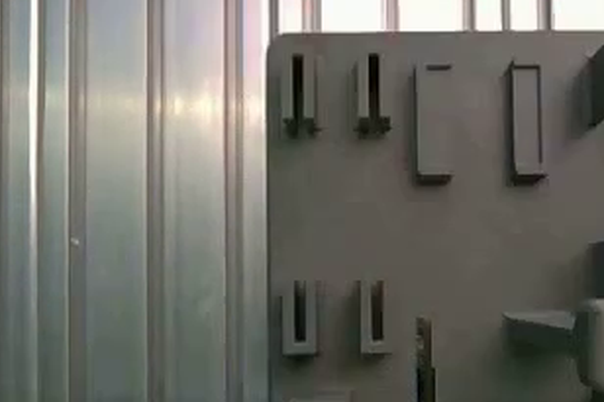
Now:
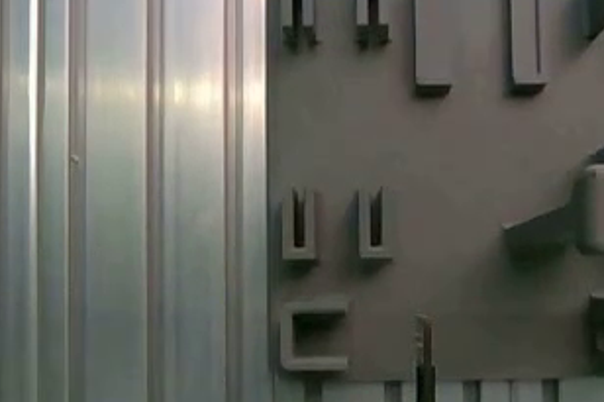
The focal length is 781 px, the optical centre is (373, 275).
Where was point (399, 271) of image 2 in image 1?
[399, 360]
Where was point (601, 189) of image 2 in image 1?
out of view
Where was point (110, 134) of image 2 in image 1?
[111, 217]
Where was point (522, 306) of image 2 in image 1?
[524, 395]
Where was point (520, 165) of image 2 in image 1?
[522, 253]
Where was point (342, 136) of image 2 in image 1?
[343, 223]
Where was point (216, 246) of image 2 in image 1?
[217, 333]
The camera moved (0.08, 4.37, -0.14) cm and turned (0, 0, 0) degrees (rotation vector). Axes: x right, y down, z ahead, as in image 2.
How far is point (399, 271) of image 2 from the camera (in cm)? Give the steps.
Match in image 1: (399, 360)
Lens distortion: small
Without the rotation = (399, 360) rotated by (0, 0, 0) degrees = (399, 360)
Disparity in y = 360 - 271 = 89 px
Pixels from centre = 360 - 275 = 85 px
Depth = (focal length · move down - pixels from centre · move ahead) / disparity = (781 · 4.37 - 85 · (-0.14)) / 89 = (3412.97 - (-11.9)) / 89 = 3424.87 / 89 = 38.5 cm
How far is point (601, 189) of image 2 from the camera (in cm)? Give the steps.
Match in image 1: out of view, so can't triangulate
Estimated depth ≈ 24.7 cm
